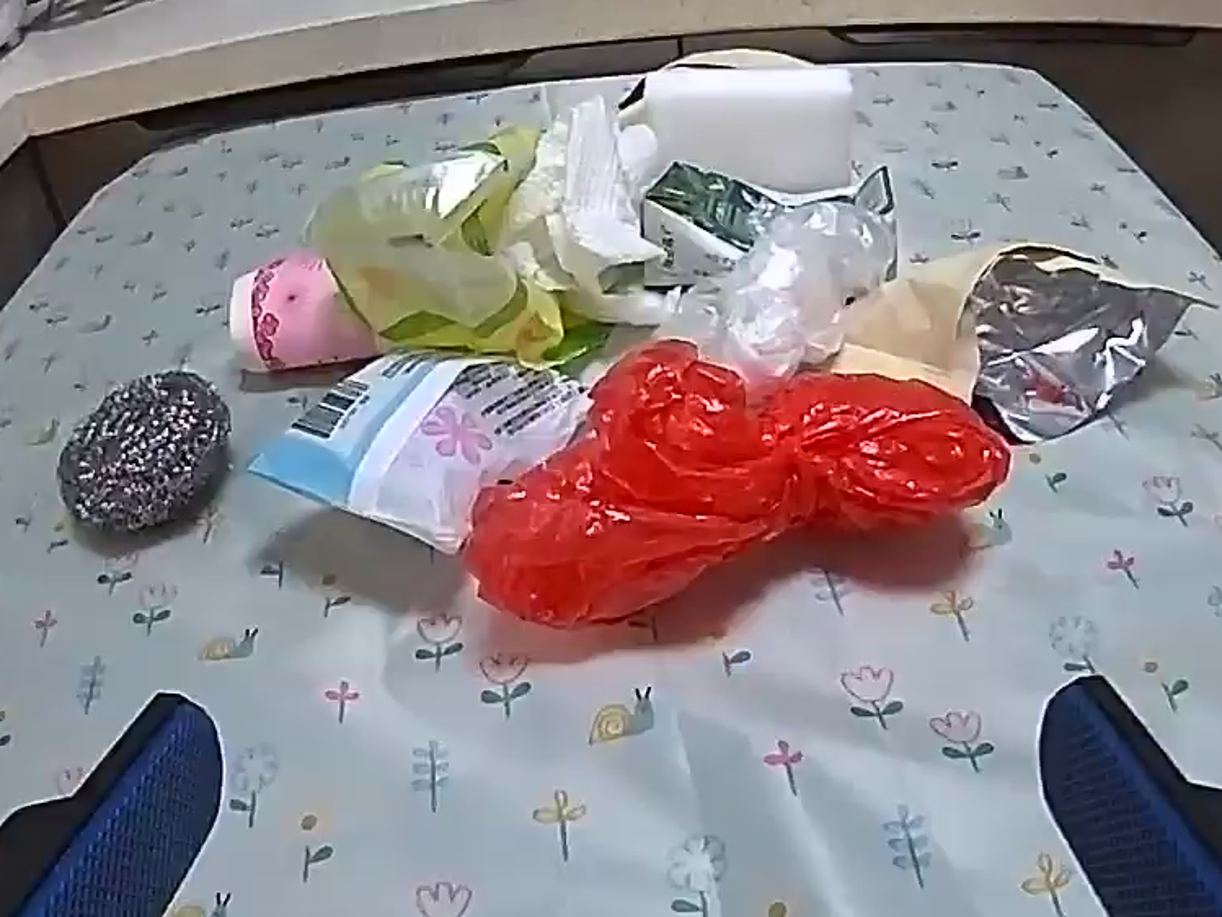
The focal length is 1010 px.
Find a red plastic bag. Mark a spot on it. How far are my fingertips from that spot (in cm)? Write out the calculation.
Where the fingertips would meet: pixel (620, 660), depth: about 13.1 cm
Red plastic bag: pixel (677, 475), depth: about 28.0 cm
Ahead = object depth - fingertip depth = 28.0 - 13.1 = 14.9 cm
Right of the fingertips: about 1.6 cm
Down from the fingertips: about -1.3 cm
Straight-line distance = sqrt(ahead^2 + right^2 + down^2) = sqrt(14.9^2 + 1.6^2 + (-1.3)^2) = 15.0 cm
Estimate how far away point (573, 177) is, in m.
0.393
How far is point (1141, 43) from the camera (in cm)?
66.4
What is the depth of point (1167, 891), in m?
0.077
